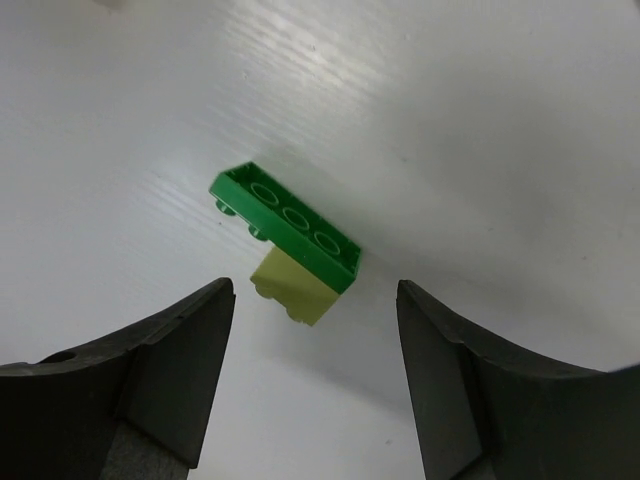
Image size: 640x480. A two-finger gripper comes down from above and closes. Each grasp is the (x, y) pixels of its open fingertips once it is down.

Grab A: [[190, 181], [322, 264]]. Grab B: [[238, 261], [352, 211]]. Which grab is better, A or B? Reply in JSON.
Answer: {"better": "B", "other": "finger_hits_object"}

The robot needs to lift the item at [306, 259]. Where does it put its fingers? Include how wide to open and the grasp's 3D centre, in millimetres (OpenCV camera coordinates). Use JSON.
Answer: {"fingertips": [[245, 286], [320, 192]], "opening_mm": 58, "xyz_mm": [-21, 2, 171]}

